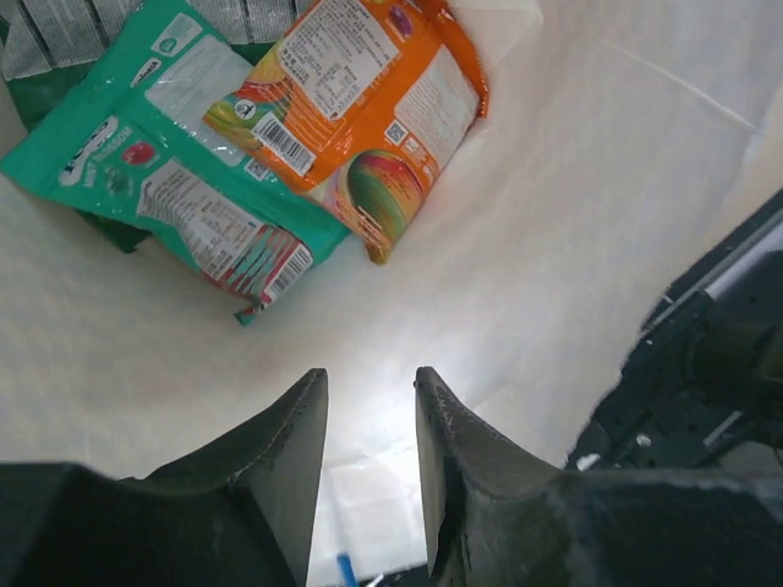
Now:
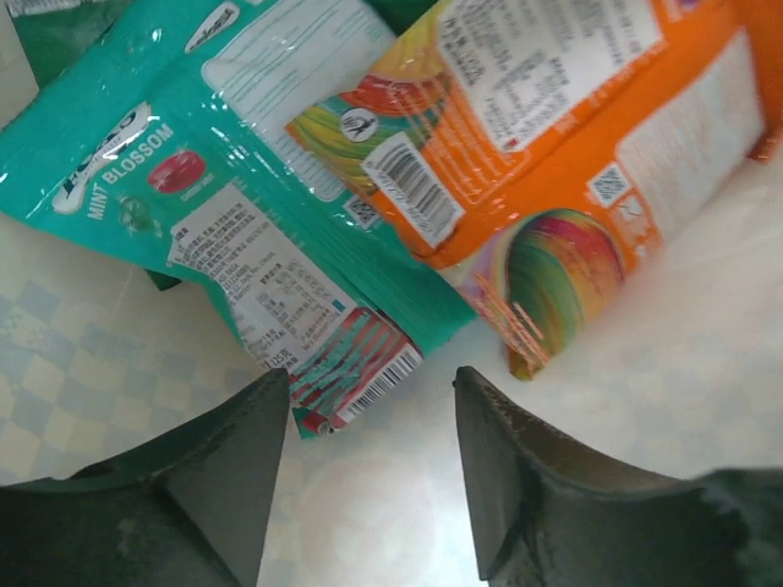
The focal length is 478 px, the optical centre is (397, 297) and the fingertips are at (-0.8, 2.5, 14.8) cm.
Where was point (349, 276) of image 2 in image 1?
[255, 207]
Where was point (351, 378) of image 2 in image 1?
[268, 266]
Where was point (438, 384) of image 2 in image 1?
[328, 282]
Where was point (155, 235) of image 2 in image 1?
[128, 194]
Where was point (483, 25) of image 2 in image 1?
[303, 51]
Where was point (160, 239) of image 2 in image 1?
[131, 197]
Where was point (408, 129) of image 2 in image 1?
[273, 109]
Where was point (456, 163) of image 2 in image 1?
[305, 128]
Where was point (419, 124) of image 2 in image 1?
[279, 106]
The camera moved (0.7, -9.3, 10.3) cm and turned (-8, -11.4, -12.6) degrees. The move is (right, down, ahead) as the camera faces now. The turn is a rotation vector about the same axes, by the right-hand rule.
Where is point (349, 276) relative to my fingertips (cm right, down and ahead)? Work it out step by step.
In image 1: (255, 207)
Lens distortion: small
Corrected for the turn = (255, 207) rotated by (8, 11.4, 12.6) degrees = (380, 121)
Shift in y = 121 - 276 = -155 px
Pixels from centre = 121 - 297 = -176 px
Depth = (focal length · move down - pixels from centre · move ahead) / shift = (478 · (-9.3) - (-176) · 10.3) / (-155) = (-4445.4 - (-1812.8)) / (-155) = -2632.6 / (-155) = 17.0 cm
Right of the camera = (x - centre x) · depth / focal length = (349 - 397) · 17.0 / 478 = -1.7 cm
Down from the camera = (y - centre y) · depth / focal length = (276 - 297) · 17.0 / 478 = -0.7 cm
Offset = (right, down, depth) - fingertips = (-1.7, -0.7, 17.0) - (-0.8, 2.5, 14.8) = (-0.9, -3.2, 2.2) cm
Between the fingers? no
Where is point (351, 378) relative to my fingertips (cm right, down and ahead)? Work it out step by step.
In image 1: (268, 266)
Lens distortion: small
Corrected for the turn = (268, 266) rotated by (8, 11.4, 12.6) degrees = (381, 183)
Shift in y = 183 - 378 = -195 px
Pixels from centre = 183 - 297 = -114 px
Depth = (focal length · move down - pixels from centre · move ahead) / shift = (478 · (-9.3) - (-114) · 10.3) / (-195) = (-4445.4 - (-1174.2)) / (-195) = -3271.2 / (-195) = 16.8 cm
Right of the camera = (x - centre x) · depth / focal length = (351 - 397) · 16.8 / 478 = -1.6 cm
Down from the camera = (y - centre y) · depth / focal length = (378 - 297) · 16.8 / 478 = 2.8 cm
Offset = (right, down, depth) - fingertips = (-1.6, 2.8, 16.8) - (-0.8, 2.5, 14.8) = (-0.8, 0.3, 2.0) cm
Between the fingers? maybe
